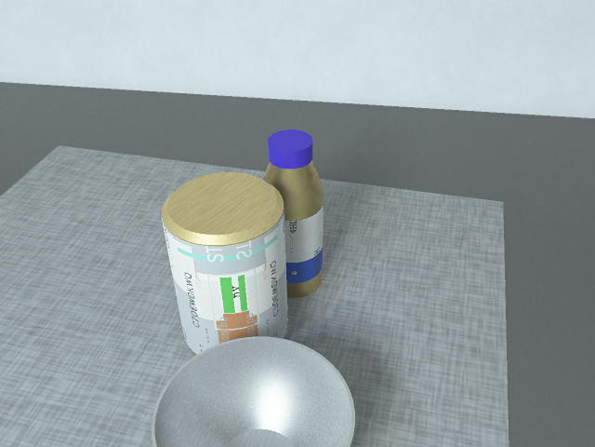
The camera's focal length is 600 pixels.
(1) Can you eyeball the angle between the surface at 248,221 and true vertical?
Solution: ~90 deg
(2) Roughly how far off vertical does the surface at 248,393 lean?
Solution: ~37 deg
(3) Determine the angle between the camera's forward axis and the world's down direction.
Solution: ~53 deg
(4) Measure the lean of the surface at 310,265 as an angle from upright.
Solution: ~0 deg
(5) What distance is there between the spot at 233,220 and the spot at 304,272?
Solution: ~4.2 inches
